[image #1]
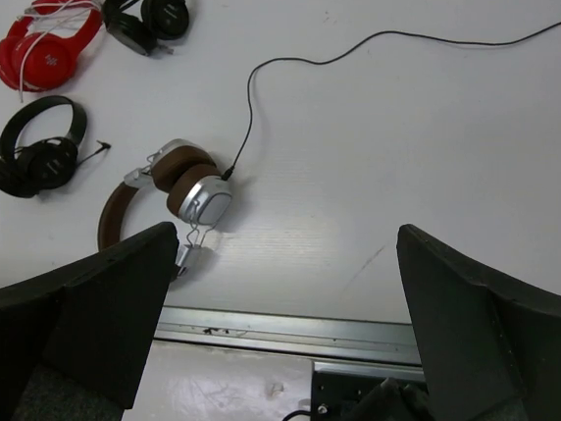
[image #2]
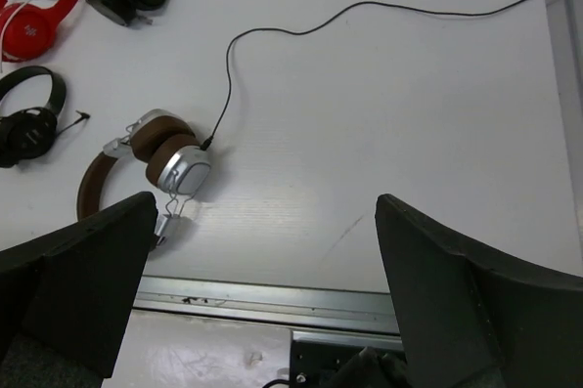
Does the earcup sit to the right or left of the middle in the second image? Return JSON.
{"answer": "left"}
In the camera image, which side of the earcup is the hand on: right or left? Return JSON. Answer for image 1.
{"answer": "right"}
